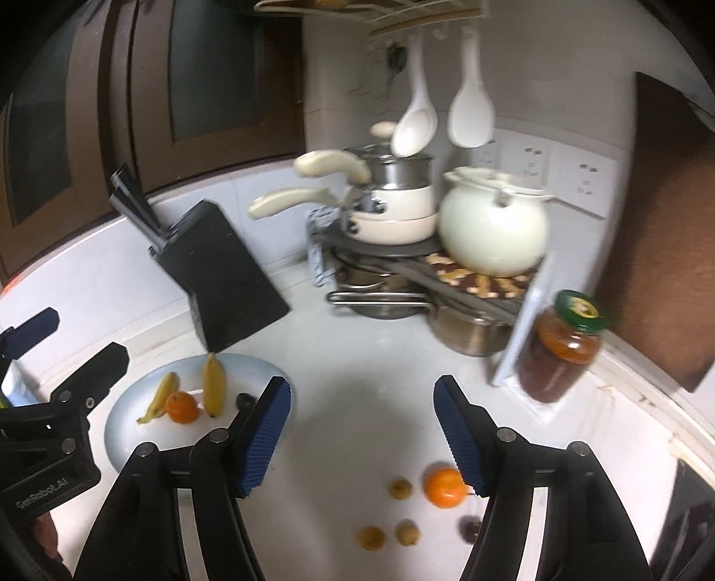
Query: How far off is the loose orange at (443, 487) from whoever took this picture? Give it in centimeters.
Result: 22.0 centimeters.
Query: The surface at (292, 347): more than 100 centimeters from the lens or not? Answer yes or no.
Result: No.
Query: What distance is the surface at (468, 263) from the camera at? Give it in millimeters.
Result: 346 millimeters.
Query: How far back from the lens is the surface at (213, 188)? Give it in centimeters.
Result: 39.0 centimeters.
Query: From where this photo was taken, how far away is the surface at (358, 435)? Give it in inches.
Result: 12.1 inches.
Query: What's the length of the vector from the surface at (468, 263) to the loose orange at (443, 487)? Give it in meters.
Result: 0.274 meters.
